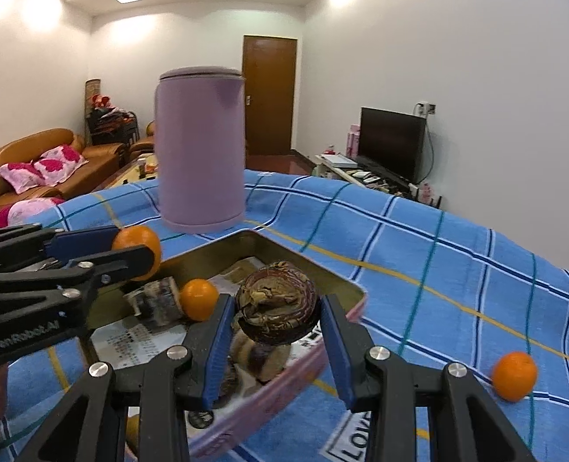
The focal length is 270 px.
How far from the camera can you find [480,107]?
3.514 ft

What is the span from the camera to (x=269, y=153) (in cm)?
439.8

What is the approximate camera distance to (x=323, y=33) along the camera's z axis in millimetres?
2848

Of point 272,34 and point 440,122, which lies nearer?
point 440,122

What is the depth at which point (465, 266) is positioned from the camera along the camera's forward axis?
0.270 metres

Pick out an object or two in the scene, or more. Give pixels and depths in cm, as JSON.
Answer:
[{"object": "brown fruit", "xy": [278, 307], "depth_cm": 11.0}]

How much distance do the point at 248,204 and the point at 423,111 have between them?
1.627 meters

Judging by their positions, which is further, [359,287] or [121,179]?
[121,179]

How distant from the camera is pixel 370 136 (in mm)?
1975

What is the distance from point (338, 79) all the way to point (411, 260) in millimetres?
2994

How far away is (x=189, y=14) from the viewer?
300.2cm

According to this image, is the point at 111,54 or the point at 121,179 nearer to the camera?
the point at 121,179

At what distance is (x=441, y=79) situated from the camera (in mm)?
1301

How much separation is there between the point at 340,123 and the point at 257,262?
283.3 cm

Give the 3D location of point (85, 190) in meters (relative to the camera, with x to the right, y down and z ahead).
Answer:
(-1.772, -0.370, 1.909)

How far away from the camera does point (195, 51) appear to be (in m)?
3.325

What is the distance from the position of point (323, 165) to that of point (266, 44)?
8.916 ft

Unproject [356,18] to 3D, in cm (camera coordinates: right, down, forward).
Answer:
(76.1, -216.7, 204.9)
